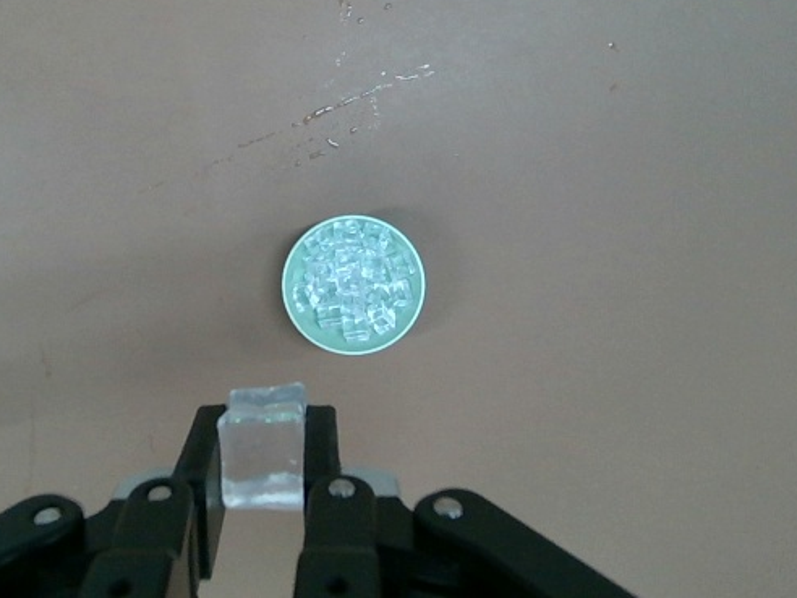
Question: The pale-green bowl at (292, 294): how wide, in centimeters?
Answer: Best guess: 13.5 centimeters.

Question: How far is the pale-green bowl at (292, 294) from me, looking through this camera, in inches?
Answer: That's 23.6 inches.

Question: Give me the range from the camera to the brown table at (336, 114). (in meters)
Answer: Roughly 0.624 meters from the viewpoint.

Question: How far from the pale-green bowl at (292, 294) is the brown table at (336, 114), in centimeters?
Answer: Best guess: 18.2 centimeters.

